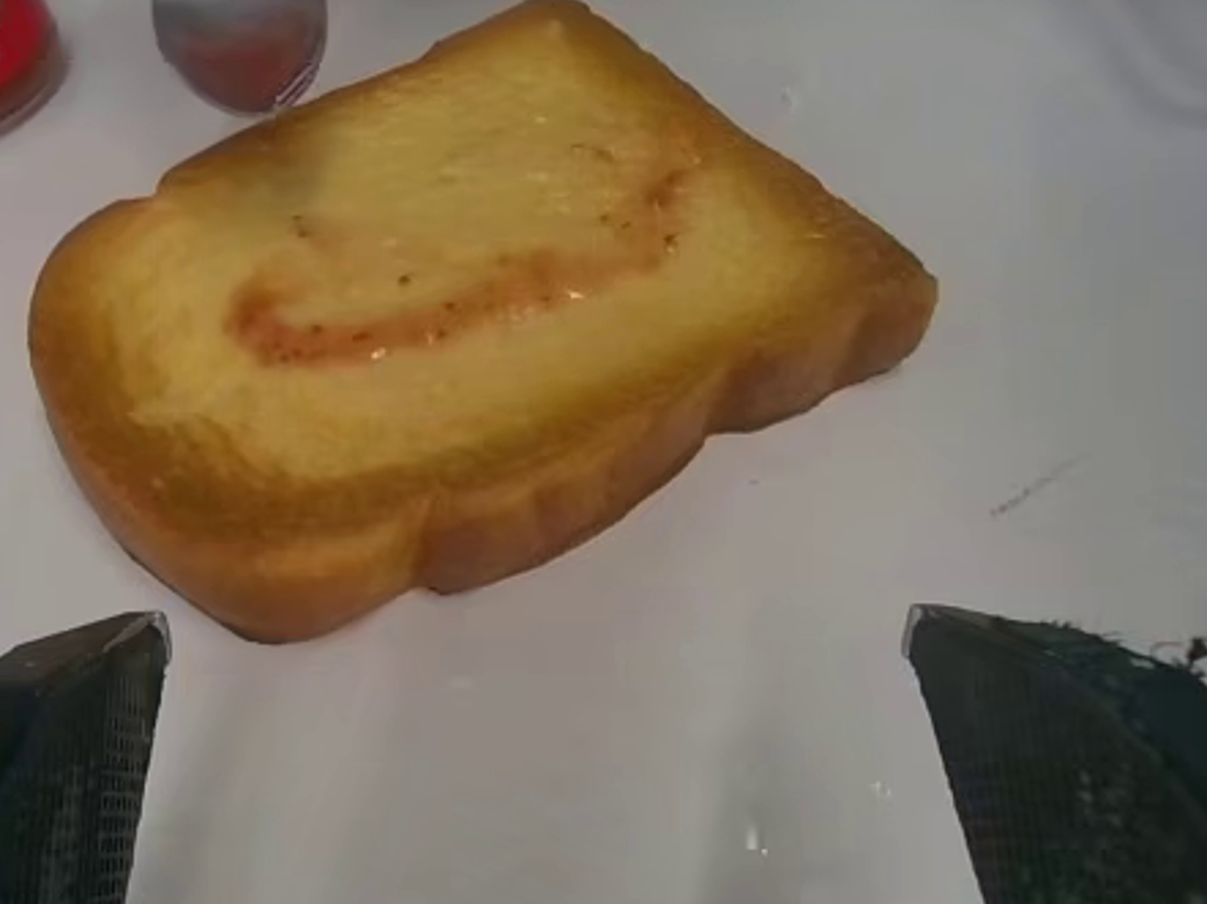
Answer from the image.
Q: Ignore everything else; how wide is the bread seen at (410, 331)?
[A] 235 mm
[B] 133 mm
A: [B] 133 mm
